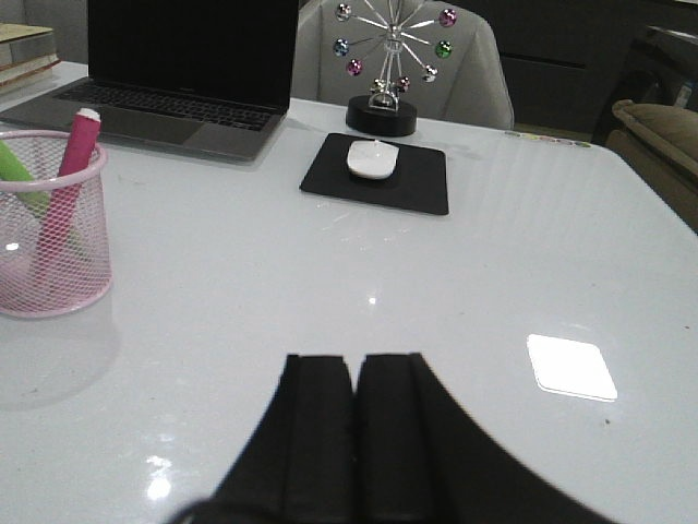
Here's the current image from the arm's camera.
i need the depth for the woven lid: woven lid not found
Locate the pink holder with one point. <49, 229>
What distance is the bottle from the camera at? no bottle in this image
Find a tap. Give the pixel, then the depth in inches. no tap visible
